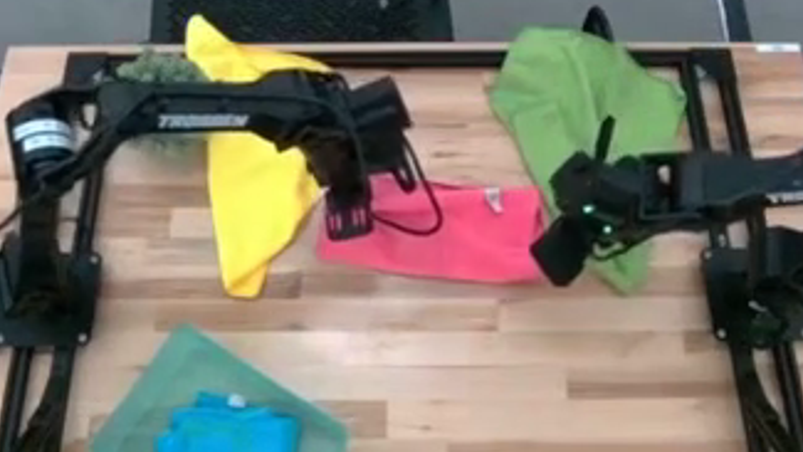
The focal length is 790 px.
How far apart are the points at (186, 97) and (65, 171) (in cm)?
12.8
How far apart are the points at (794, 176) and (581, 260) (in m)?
0.255
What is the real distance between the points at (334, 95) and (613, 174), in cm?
30.5
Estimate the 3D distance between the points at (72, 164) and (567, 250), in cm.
53.4
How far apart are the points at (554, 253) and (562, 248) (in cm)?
1.2
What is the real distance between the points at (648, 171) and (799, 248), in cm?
21.6
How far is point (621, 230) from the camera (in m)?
0.872
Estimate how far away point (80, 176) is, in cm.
72.3
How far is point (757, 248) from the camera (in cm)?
91.7
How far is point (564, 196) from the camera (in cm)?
83.3
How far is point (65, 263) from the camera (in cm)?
91.2
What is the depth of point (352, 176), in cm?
95.1
